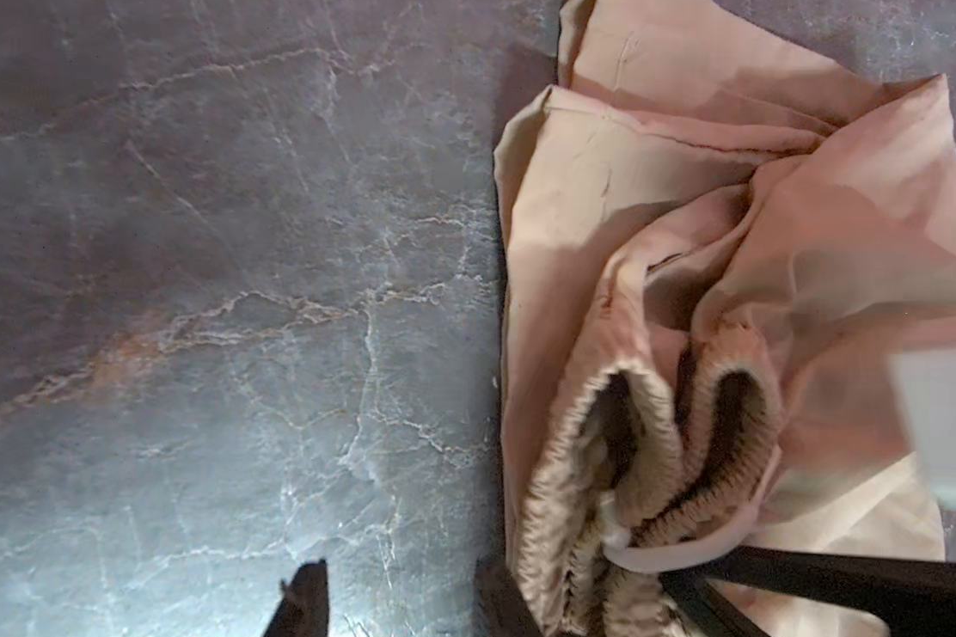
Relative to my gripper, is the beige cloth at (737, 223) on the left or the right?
right
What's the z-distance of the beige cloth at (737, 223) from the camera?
8.5 inches
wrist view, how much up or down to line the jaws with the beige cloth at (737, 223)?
0.1 inches up
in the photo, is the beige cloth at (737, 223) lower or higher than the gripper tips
higher
